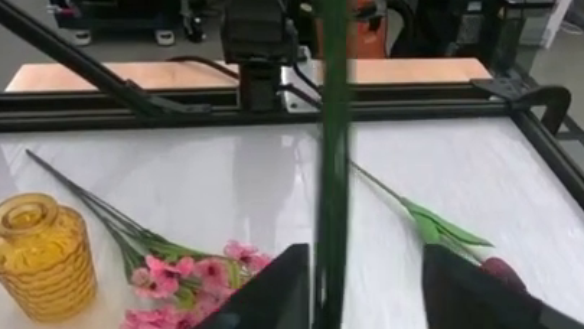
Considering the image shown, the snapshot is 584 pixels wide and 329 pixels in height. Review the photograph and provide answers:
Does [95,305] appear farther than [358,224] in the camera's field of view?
No

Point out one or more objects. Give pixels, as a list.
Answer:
- stem (330, 166)

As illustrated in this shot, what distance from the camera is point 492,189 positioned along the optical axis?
0.539m

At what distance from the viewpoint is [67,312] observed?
0.397 m

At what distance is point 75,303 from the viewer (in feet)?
1.310

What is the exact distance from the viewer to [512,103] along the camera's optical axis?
653 mm

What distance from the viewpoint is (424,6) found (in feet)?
7.645

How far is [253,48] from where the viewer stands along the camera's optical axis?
0.562 meters

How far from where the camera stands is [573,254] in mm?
462

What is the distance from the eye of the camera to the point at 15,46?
2639mm

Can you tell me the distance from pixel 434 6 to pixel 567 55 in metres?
1.187

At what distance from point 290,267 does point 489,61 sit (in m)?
2.389

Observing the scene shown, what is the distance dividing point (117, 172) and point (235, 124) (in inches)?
6.35

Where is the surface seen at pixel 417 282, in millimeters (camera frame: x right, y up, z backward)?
(121, -113, -435)

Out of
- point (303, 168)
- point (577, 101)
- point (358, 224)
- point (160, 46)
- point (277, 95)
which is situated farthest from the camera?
point (160, 46)

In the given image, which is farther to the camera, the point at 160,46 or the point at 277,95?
the point at 160,46

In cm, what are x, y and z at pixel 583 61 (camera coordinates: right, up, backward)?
(179.6, 63.7, -274.6)

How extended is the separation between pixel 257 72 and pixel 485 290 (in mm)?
549
